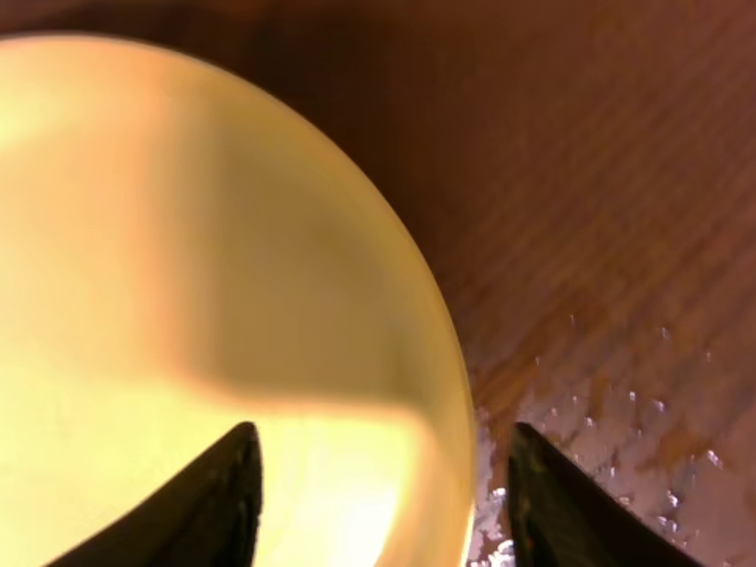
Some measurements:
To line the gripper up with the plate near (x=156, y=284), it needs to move 0.06 meters left.
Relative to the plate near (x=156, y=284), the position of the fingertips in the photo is lower.
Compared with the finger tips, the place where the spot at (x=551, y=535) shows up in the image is lower.
